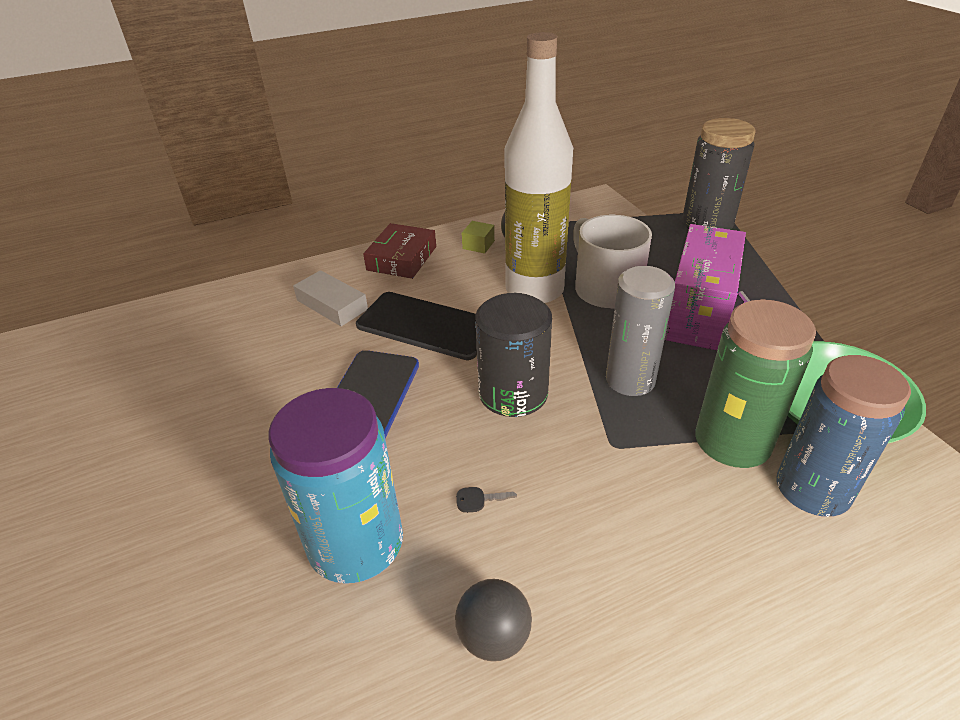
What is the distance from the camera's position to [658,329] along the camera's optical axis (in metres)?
0.628

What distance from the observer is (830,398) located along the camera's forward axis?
502 millimetres

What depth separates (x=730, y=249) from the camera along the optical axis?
2.458 ft

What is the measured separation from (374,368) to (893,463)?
1.726 ft

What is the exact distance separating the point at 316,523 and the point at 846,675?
0.400 metres

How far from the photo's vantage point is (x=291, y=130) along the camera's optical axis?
3252mm

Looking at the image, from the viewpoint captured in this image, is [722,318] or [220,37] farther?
[220,37]

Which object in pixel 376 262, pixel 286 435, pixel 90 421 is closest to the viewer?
pixel 286 435

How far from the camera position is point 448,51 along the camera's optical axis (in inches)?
162.88

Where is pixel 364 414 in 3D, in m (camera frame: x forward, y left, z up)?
(0.470, 0.083, -0.039)

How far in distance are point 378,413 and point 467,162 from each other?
243.0 cm

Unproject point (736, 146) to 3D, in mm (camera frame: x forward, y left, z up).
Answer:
(834, -329, 274)

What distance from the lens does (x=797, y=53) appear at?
3.890 metres

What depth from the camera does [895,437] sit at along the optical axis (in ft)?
1.977

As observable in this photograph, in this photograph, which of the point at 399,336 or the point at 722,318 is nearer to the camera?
the point at 722,318

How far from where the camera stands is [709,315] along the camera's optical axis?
713mm

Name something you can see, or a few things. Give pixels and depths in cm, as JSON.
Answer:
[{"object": "can", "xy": [513, 353], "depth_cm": 61.0}, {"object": "mug", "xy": [607, 262], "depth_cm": 76.3}]

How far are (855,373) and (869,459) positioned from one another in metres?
0.071
